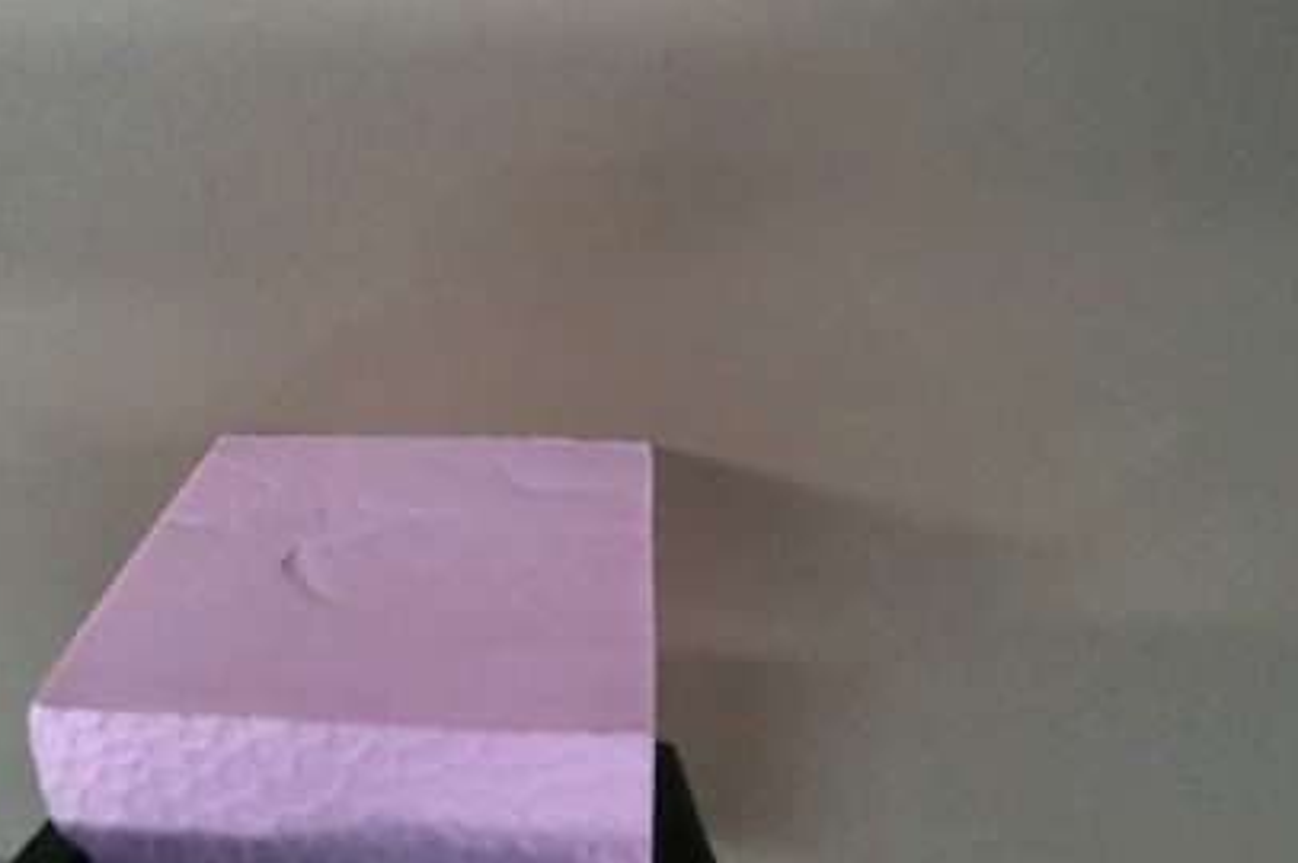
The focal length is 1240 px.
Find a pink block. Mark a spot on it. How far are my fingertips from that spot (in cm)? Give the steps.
Where the fingertips would meet: at (392, 836), depth ≈ 16.4 cm
Pink block: at (343, 730), depth ≈ 11.2 cm
Ahead = object depth - fingertip depth = 11.2 - 16.4 = -5.2 cm
Right of the fingertips ≈ -0.1 cm
Down from the fingertips ≈ -2.9 cm
Total distance = √(ahead² + right² + down²) = √((-5.2)² + (-0.1)² + (-2.9)²) = 6.0 cm
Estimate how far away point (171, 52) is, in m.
0.15
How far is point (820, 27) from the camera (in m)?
0.14
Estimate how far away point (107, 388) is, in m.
0.17
